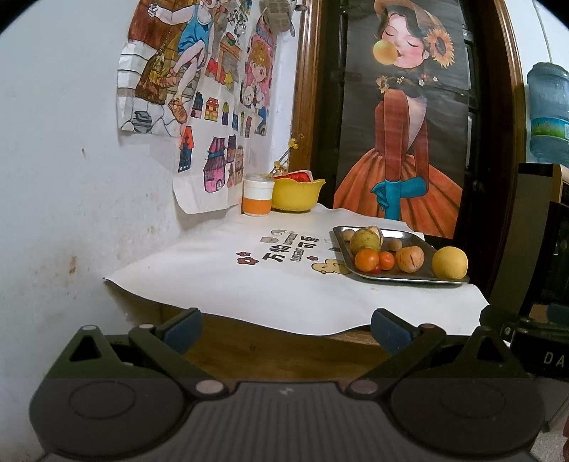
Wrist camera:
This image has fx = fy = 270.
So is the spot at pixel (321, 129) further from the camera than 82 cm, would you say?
yes
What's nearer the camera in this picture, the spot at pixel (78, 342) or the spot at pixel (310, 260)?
spot at pixel (78, 342)
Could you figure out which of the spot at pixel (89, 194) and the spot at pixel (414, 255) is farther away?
spot at pixel (414, 255)
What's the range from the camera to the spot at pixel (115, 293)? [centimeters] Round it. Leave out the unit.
28
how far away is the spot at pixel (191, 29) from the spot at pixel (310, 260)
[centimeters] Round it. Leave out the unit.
43
